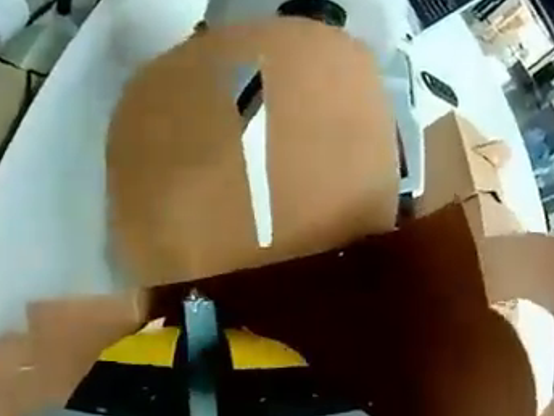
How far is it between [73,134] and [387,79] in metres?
0.181

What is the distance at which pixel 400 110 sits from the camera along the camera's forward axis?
14.7cm

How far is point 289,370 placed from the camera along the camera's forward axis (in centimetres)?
8.7

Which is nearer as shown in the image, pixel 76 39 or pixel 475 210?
pixel 76 39

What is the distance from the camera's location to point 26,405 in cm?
11.6

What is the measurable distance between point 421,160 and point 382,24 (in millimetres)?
72

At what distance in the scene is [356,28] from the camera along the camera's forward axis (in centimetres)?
10.3

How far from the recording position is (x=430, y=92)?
499 millimetres

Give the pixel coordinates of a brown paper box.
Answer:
[358, 312]

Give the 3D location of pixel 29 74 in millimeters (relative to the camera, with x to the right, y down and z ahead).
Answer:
(-293, -159, 306)

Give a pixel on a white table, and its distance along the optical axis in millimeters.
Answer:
[62, 200], 165 millimeters

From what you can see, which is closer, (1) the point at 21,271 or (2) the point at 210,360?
(2) the point at 210,360

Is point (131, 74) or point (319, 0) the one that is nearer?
point (319, 0)

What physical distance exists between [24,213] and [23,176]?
2.3 cm

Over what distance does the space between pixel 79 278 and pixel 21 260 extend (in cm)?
3.4

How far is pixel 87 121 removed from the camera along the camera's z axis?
0.187 meters

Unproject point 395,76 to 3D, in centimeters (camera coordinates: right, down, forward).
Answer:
(5.8, -5.9, 14.5)

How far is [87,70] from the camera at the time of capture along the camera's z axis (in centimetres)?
19.6

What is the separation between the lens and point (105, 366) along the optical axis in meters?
0.074
